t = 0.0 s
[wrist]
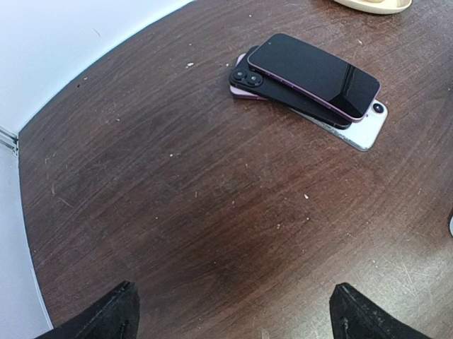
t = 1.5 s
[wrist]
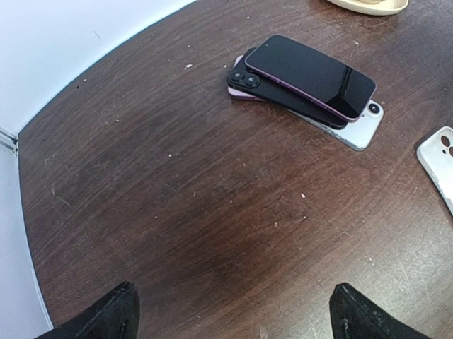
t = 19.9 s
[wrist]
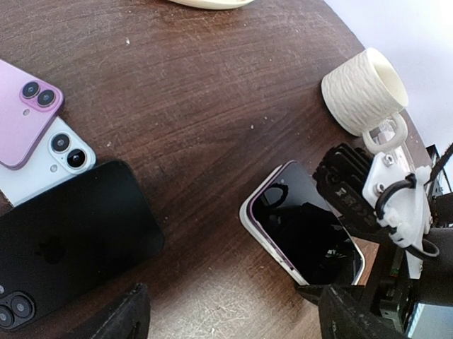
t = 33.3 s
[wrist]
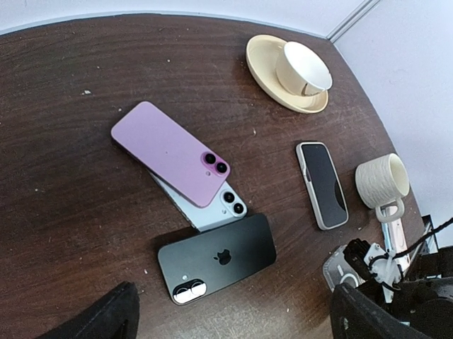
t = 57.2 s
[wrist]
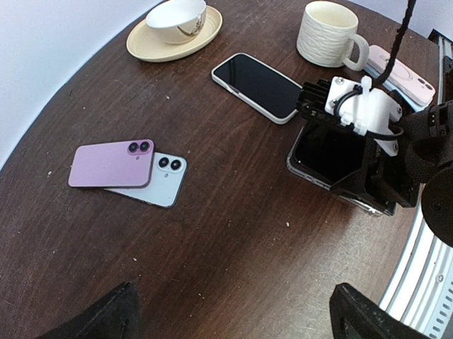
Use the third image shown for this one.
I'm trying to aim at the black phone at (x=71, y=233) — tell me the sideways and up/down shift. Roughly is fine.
10 centimetres left, 0 centimetres up

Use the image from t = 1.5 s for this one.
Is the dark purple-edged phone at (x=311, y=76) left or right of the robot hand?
right

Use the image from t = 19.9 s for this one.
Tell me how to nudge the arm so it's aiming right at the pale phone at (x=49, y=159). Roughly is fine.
13 centimetres left, 4 centimetres up

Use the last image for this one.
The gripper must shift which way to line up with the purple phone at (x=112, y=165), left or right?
left

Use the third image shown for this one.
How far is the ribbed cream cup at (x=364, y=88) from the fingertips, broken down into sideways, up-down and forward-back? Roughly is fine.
15 centimetres right, 8 centimetres up, 19 centimetres forward

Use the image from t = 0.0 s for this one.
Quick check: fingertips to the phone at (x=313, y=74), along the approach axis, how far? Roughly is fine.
~20 centimetres

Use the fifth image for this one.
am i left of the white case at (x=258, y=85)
yes

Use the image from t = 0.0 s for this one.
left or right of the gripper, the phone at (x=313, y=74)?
right

